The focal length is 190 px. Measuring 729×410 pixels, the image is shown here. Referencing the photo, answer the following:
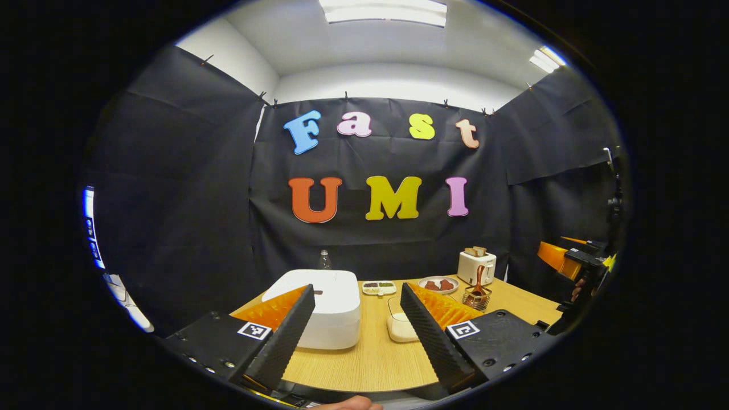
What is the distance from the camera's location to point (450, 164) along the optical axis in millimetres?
1025

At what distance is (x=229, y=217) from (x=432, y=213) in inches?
45.20

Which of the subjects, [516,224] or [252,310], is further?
[516,224]

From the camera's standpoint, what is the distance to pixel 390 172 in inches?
40.57

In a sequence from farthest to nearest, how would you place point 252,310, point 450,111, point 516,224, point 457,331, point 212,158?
point 450,111, point 516,224, point 212,158, point 252,310, point 457,331

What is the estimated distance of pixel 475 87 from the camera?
1.084 meters

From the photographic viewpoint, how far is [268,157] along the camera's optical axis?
38.98 inches

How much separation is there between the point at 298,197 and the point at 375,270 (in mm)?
653

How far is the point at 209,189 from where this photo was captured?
653 mm

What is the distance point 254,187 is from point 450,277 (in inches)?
47.91

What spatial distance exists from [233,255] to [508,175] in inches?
68.24

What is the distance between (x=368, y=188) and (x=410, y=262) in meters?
0.562

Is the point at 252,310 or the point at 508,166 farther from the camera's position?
the point at 508,166

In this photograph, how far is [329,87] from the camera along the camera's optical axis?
1163 millimetres

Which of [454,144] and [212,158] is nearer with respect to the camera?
[212,158]

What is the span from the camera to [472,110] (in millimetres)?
1042

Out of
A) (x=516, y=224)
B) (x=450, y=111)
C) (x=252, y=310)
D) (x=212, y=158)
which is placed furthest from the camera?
(x=450, y=111)

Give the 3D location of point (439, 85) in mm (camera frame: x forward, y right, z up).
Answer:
(1145, 673, 1225)

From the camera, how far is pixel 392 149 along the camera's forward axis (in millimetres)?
1031

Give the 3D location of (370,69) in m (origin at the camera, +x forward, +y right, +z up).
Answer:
(1.187, 0.069, 1.414)

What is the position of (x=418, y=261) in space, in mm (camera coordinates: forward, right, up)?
(1017, 337, -368)

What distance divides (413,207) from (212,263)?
115.2cm

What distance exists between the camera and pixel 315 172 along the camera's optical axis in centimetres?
102.0
